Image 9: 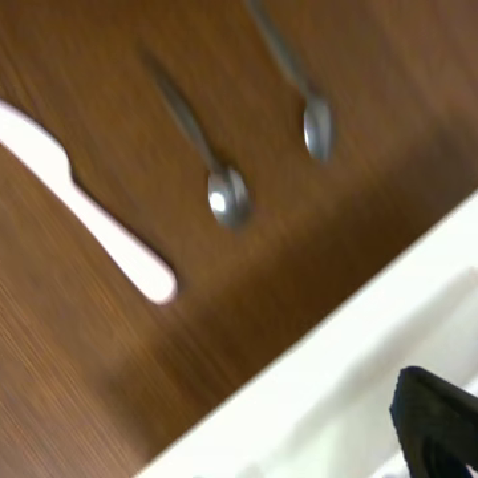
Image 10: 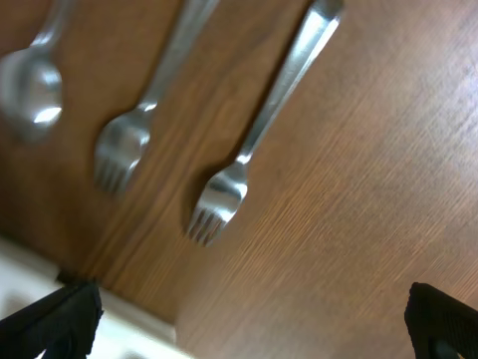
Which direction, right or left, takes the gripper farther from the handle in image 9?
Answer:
Right.
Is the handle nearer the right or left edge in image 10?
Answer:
Right.
